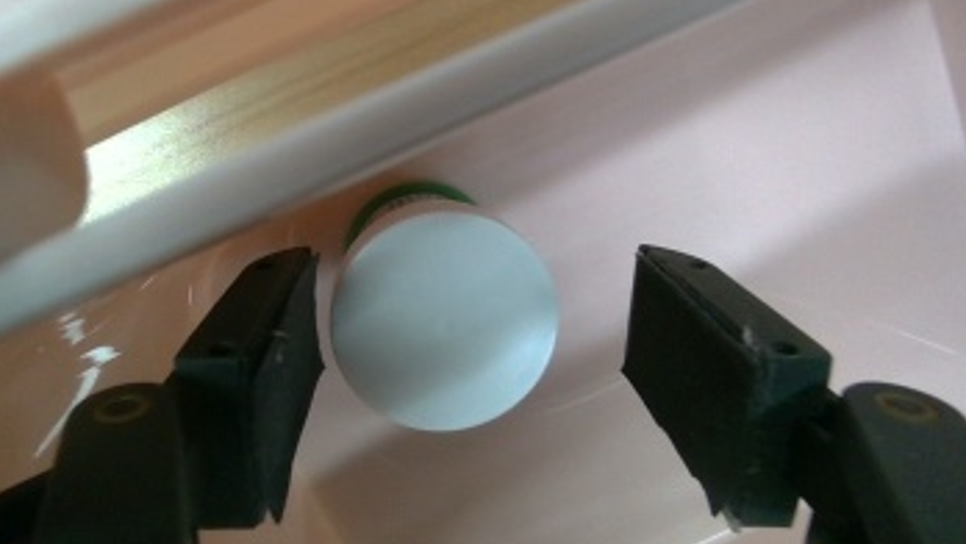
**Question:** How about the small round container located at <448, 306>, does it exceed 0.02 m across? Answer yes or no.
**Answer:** yes

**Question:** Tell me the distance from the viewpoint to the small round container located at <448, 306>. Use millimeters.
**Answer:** 88 mm

